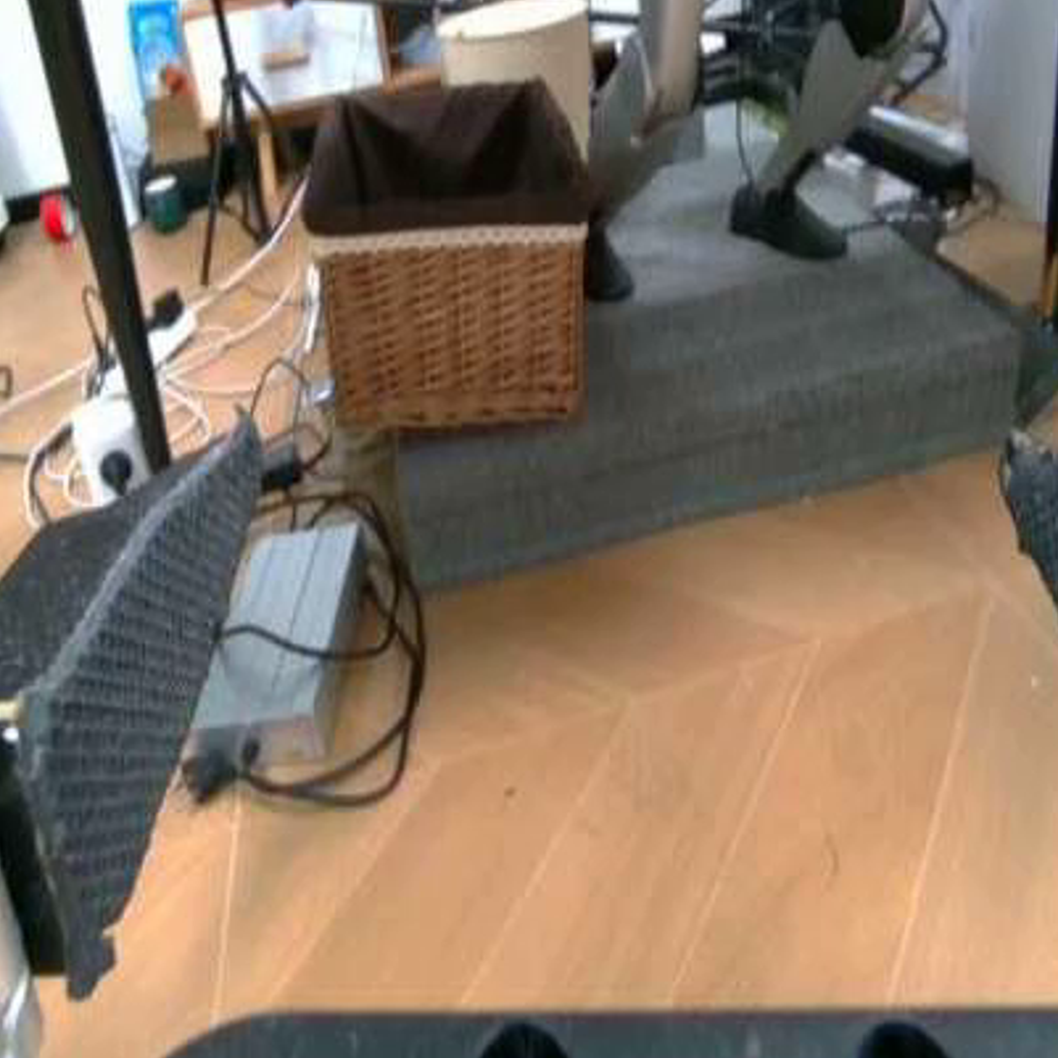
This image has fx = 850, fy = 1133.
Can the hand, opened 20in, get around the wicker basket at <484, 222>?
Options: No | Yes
Yes
